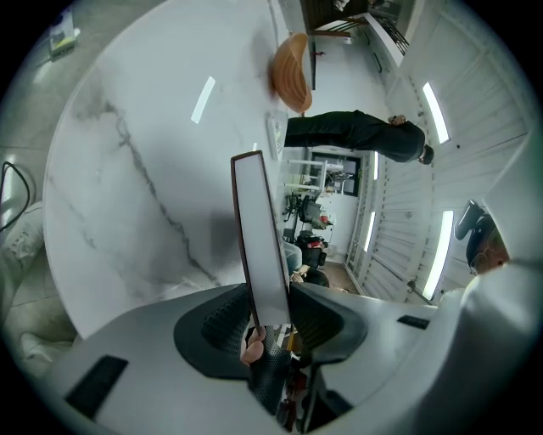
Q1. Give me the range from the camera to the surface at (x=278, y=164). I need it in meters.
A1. 0.426

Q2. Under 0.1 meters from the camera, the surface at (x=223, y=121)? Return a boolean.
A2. false

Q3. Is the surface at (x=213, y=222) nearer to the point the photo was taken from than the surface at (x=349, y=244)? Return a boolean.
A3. true

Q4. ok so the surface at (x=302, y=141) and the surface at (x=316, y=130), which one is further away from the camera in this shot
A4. surface at (x=302, y=141)

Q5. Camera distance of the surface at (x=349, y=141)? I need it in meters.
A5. 0.881

